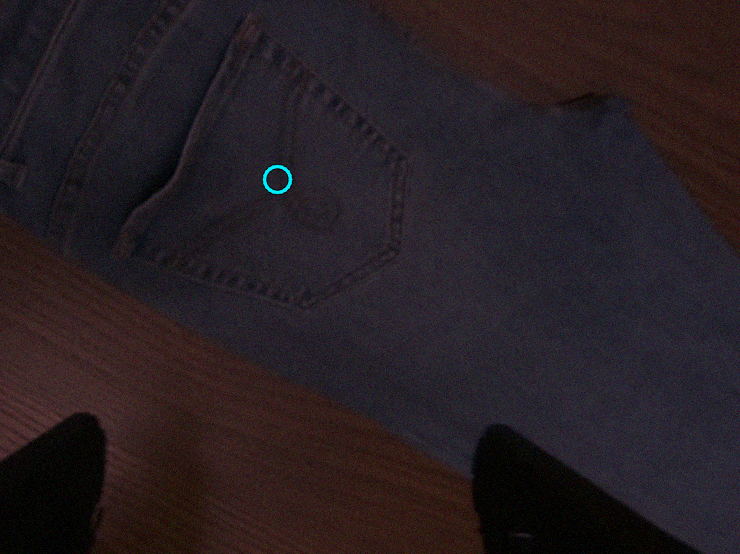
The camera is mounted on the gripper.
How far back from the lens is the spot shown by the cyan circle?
32.3 centimetres
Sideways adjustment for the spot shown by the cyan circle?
left: 0.9 centimetres
